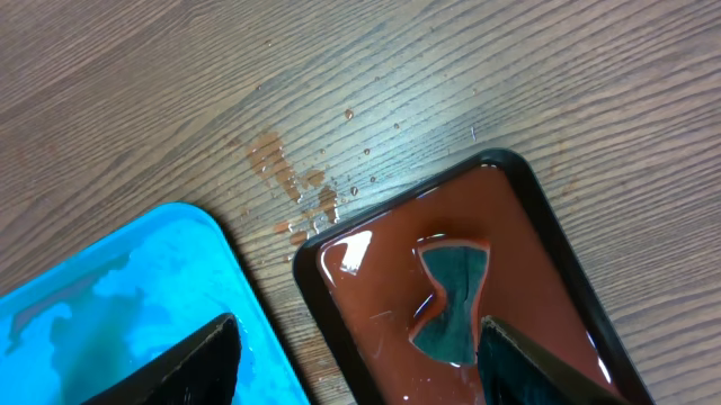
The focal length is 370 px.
Prompt: How much farther off is the spot at pixel (64, 134) than the spot at pixel (484, 343)?
A: 0.263 metres
B: 0.151 metres
Response: A: 0.263 metres

Prompt: depth from camera for the spot at pixel (326, 48)
A: 0.182 metres
B: 0.063 metres
C: 0.107 metres
D: 0.309 metres
Response: D: 0.309 metres

Prompt: What's the z-distance of the spot at pixel (78, 34) from the camera?
A: 0.764 metres
B: 0.072 metres
C: 0.348 metres
D: 0.159 metres
Response: C: 0.348 metres

